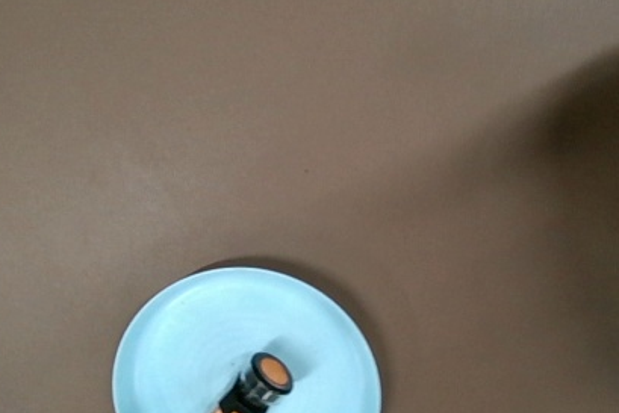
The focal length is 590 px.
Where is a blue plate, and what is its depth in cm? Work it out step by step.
Pixel: (197, 333)
Endpoints: (114, 391), (380, 391)
Size in pixels = 380 - 114 = 266 px
True size ≈ 18.5 cm
Distance = focal length × true size / size in pixels = 590 × 18.5 / 266 = 41.0 cm
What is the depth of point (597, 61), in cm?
36.1
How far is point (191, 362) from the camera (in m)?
0.414
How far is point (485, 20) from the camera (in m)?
0.359
